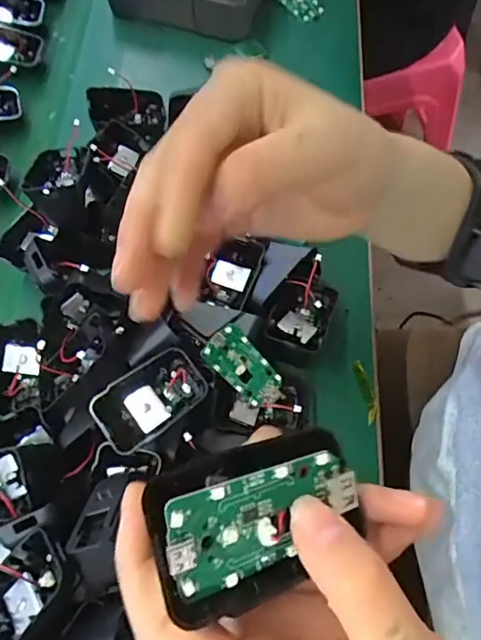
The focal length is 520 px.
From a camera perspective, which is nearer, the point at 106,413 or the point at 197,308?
the point at 106,413

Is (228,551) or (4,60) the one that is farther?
(4,60)

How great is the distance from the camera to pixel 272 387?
1.238 feet

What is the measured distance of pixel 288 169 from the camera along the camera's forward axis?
17.9 cm

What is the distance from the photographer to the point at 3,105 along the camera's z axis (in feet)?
1.71

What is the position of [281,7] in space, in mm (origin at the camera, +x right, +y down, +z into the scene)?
(46, -350, 572)

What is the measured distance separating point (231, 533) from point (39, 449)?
23.5 cm

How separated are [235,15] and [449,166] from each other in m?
0.37

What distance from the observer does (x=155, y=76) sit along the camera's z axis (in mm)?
542

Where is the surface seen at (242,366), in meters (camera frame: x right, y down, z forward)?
(0.002, 0.033, 0.373)

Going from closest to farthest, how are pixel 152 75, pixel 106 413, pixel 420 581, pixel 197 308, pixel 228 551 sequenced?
pixel 228 551
pixel 106 413
pixel 197 308
pixel 420 581
pixel 152 75

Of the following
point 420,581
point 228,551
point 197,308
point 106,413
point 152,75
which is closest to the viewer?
point 228,551

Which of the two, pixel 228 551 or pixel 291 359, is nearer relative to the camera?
pixel 228 551

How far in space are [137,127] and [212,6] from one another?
159 millimetres

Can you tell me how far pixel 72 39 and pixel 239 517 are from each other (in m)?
0.57

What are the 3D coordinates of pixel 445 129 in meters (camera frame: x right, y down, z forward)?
(0.398, -0.368, 0.986)

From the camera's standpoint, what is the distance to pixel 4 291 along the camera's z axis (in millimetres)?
457

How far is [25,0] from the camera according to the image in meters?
0.58

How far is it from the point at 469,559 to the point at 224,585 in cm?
25.0

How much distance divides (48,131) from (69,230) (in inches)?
7.43

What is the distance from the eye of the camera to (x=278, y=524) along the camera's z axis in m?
0.17

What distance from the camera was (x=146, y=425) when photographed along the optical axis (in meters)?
0.34

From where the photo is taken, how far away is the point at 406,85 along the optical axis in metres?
0.87
